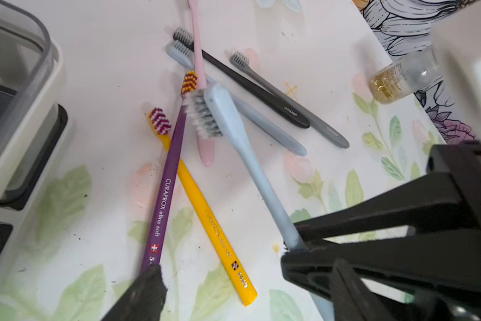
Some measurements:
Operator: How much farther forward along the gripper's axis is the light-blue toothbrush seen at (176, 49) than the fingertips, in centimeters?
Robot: 21.8 cm in the pointing direction.
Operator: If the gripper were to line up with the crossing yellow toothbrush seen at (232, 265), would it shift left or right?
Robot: Pretty sure it's left.
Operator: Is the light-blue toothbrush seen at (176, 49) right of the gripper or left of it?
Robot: Left, judging by the image.
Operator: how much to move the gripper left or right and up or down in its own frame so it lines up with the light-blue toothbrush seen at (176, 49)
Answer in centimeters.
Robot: The alignment correction needed for the light-blue toothbrush seen at (176, 49) in the gripper's frame is 7.5 cm to the left and 2.9 cm up.
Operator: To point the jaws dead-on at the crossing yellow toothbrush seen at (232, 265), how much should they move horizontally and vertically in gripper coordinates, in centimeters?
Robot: The gripper should go 1.5 cm to the left and 11.6 cm down.
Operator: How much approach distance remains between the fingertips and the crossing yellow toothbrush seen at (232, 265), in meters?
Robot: The crossing yellow toothbrush seen at (232, 265): 0.094 m.
